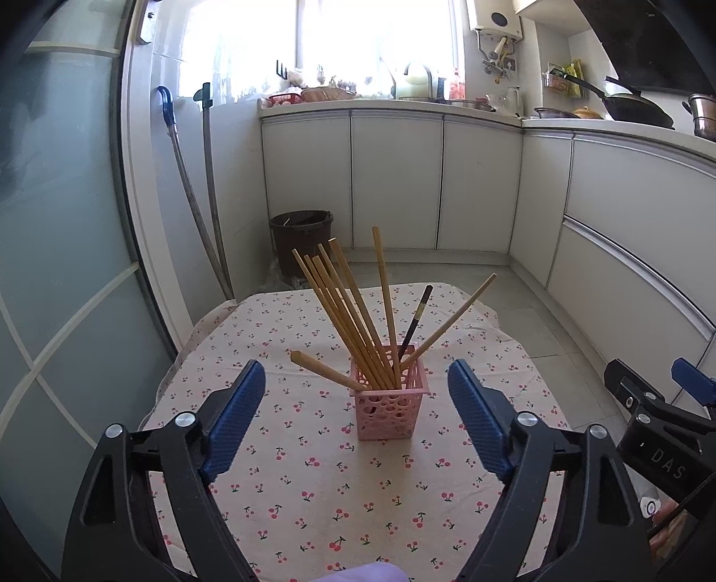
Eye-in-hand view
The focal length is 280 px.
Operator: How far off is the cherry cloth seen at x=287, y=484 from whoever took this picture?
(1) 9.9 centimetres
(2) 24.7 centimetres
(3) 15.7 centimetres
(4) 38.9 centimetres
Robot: 2
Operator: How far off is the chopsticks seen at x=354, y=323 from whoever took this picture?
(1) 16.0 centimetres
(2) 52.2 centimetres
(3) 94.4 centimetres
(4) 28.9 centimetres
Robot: 4
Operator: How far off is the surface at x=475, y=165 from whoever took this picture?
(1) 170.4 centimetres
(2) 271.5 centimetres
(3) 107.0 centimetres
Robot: 3
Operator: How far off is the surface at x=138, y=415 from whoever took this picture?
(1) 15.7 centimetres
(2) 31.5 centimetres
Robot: 2
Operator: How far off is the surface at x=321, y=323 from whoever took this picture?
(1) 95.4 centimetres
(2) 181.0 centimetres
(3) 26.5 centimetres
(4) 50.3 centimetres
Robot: 4
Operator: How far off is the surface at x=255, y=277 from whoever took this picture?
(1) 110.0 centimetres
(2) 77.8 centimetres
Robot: 1
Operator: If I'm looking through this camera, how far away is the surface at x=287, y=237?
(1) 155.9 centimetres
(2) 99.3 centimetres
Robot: 2
